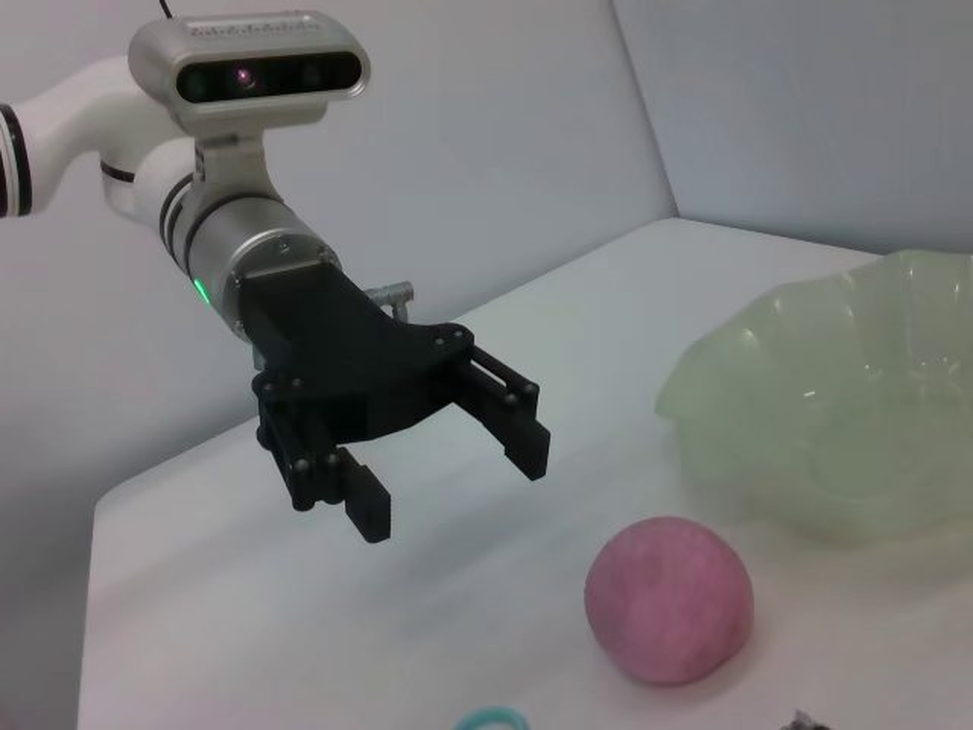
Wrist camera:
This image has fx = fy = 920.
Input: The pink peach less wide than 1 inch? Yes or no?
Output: No.
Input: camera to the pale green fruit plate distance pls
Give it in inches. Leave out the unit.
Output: 19.6
